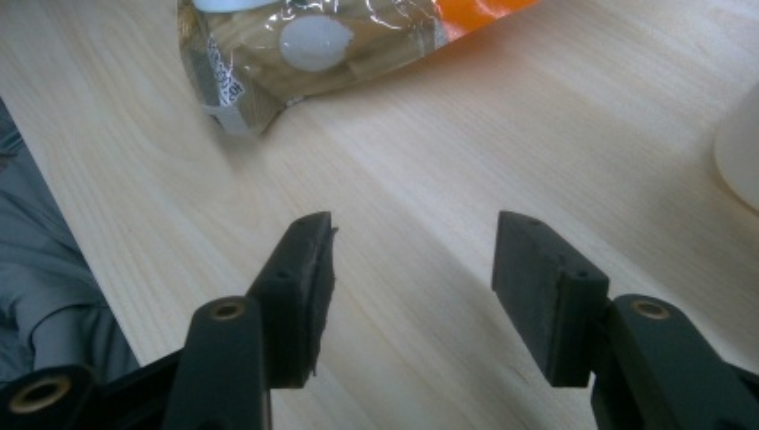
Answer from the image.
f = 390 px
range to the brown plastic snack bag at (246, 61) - 0.151 meters.
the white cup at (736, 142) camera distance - 0.118 meters.
